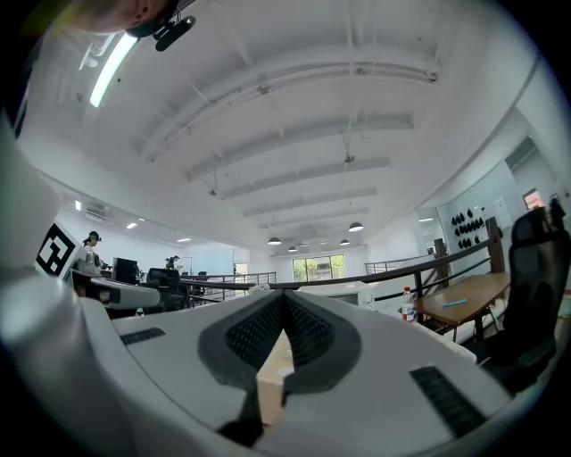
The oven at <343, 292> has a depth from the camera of 0.63 m.
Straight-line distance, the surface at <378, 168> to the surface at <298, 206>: 3.02 m.
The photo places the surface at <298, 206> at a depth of 5.08 m.
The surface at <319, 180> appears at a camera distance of 3.99 m.
